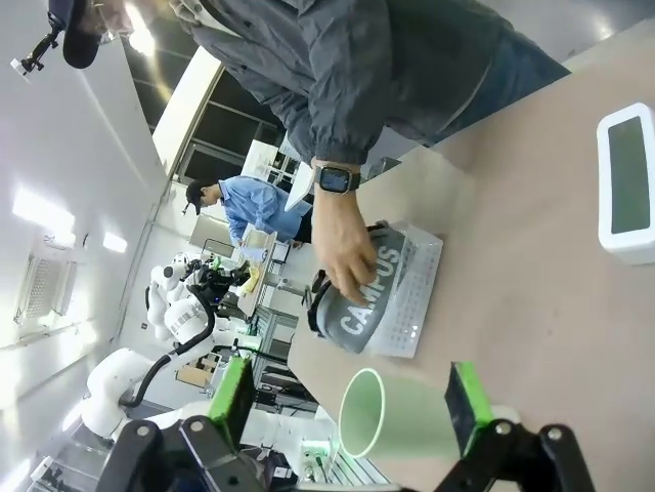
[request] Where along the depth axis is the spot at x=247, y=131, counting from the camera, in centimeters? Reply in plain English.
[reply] The depth is 577 centimeters.
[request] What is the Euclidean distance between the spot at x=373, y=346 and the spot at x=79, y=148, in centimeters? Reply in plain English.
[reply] Looks like 296 centimeters.
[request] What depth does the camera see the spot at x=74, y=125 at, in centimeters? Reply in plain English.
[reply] 219 centimeters from the camera.
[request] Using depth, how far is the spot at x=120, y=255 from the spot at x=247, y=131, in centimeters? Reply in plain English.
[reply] About 286 centimeters apart.
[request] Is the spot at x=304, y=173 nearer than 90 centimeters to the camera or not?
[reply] No
